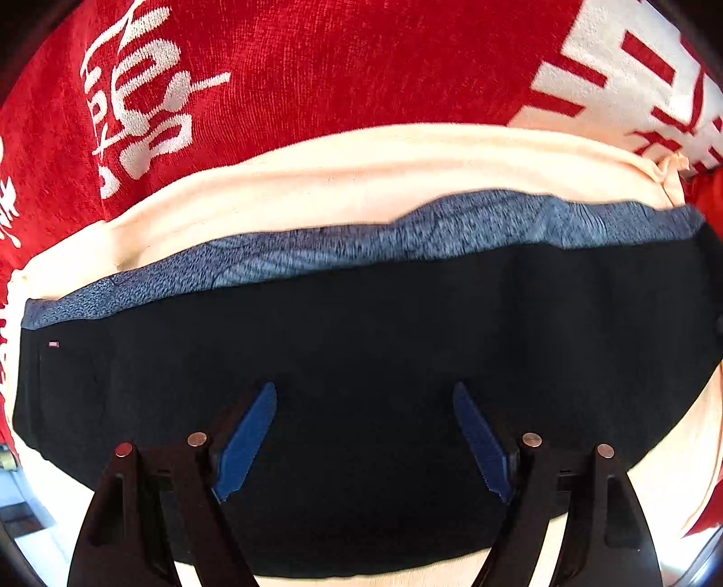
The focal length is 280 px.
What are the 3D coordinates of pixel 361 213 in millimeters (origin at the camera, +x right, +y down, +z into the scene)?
(0, -56, 158)

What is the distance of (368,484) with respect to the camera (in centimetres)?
10.2

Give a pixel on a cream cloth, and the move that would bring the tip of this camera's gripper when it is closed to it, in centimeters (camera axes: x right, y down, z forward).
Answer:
(344, 181), offset (-1.1, -11.3, 2.8)

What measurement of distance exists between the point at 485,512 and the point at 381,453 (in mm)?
57

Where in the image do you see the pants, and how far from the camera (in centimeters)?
[362, 361], 12.8 centimeters

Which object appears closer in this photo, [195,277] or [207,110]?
[207,110]

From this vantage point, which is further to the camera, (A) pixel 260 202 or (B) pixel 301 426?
(A) pixel 260 202

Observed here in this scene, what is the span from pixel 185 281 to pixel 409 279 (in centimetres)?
13.7

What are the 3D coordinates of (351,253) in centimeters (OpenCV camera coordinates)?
(-0.6, -3.0, 14.9)

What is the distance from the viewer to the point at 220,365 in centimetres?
13.2

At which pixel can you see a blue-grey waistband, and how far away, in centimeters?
(407,235), 14.8 centimeters

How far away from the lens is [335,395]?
0.121 meters

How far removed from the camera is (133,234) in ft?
0.538

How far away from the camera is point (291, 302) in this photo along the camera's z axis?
14.4cm

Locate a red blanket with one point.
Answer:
[316, 63]

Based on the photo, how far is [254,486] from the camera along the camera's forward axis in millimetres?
104

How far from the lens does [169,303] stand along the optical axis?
0.493 ft

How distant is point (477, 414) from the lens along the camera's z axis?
3.38 inches

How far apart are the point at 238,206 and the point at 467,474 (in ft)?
0.654

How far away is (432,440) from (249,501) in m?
0.091
